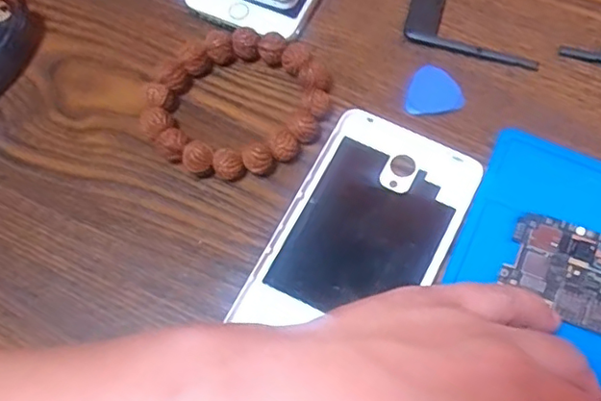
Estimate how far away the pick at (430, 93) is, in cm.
31.0
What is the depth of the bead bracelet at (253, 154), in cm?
30.0
